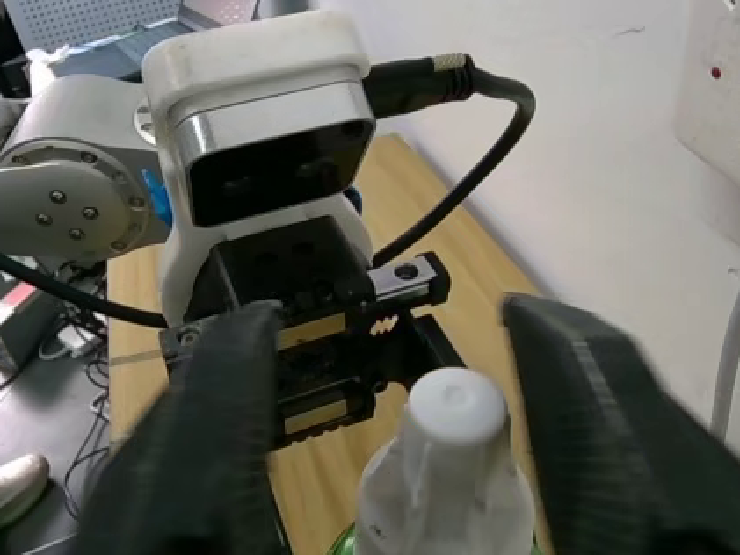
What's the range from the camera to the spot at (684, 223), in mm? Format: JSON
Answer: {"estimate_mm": 317}
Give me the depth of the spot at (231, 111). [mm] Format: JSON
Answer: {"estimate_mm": 137}
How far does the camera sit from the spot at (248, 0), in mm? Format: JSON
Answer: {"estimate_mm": 962}
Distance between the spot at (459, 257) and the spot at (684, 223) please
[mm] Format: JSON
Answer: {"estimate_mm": 220}
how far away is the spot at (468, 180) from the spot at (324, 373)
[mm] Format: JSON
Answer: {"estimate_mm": 90}
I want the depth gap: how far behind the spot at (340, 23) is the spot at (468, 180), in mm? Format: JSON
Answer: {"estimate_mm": 92}
